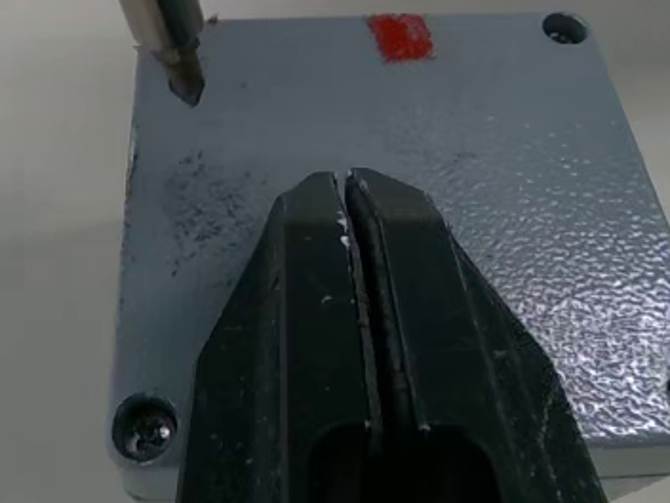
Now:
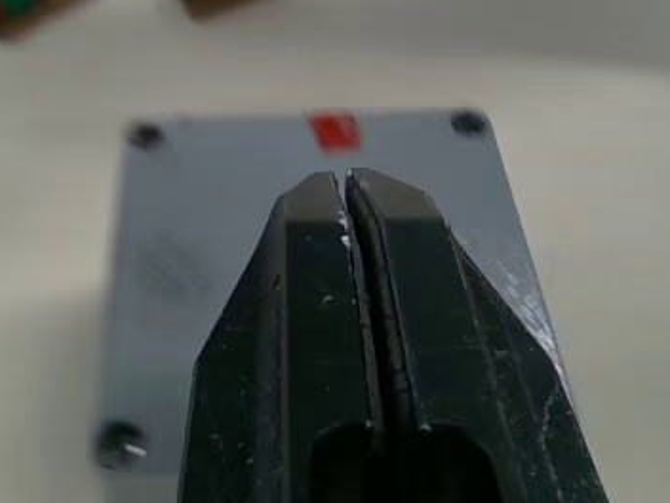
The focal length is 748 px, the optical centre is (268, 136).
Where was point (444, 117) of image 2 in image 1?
[534, 21]
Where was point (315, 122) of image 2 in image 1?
[376, 27]
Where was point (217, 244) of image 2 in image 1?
[269, 164]
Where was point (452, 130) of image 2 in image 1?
[544, 36]
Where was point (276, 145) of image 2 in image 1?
[334, 45]
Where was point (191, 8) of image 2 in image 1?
out of view
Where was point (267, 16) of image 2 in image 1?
out of view
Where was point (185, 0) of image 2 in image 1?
out of view
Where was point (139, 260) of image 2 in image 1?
[169, 184]
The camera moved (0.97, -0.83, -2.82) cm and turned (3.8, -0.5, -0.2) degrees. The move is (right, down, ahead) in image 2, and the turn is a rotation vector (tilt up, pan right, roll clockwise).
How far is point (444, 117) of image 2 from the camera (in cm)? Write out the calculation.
Match in image 1: (534, 21)
Lens distortion: small
Without the rotation = (534, 21) rotated by (-3.8, 0.5, 0.2) degrees = (540, 72)
Shift in x = 540 - 444 = 96 px
Pixels from centre = 540 - 268 = 272 px
Depth = (focal length · move right - pixels from centre · move ahead) / shift = (748 · 0.97 - 272 · (-2.82)) / 96 = (725.56 - (-767.04)) / 96 = 1492.6 / 96 = 15.5 cm
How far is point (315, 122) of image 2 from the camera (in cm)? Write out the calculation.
Match in image 1: (376, 27)
Lens distortion: small
Without the rotation = (376, 27) rotated by (-3.8, 0.5, 0.2) degrees = (382, 78)
Shift in x = 382 - 315 = 67 px
Pixels from centre = 382 - 268 = 114 px
Depth = (focal length · move right - pixels from centre · move ahead) / shift = (748 · 0.97 - 114 · (-2.82)) / 67 = (725.56 - (-321.48)) / 67 = 1047.04 / 67 = 15.6 cm
